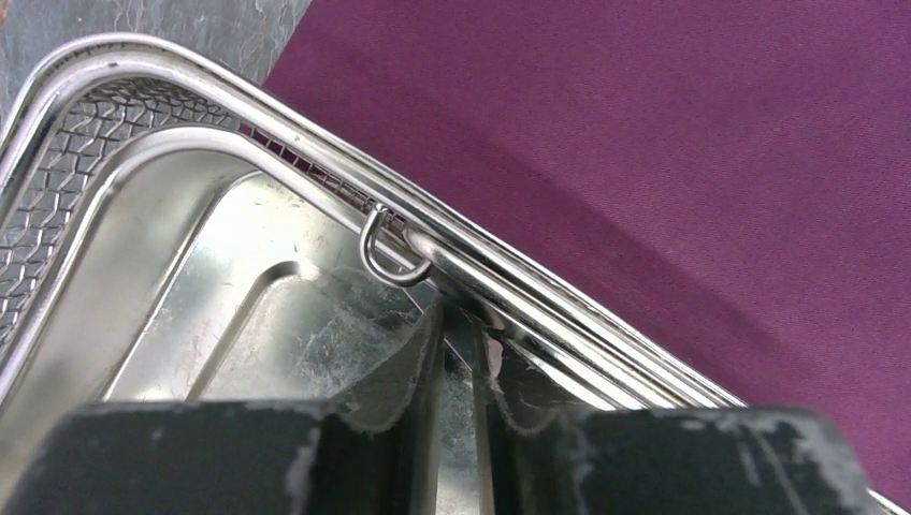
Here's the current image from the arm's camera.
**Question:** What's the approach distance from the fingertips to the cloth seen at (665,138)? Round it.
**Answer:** The cloth seen at (665,138): 5 cm.

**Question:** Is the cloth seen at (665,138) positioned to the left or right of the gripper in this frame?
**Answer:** right

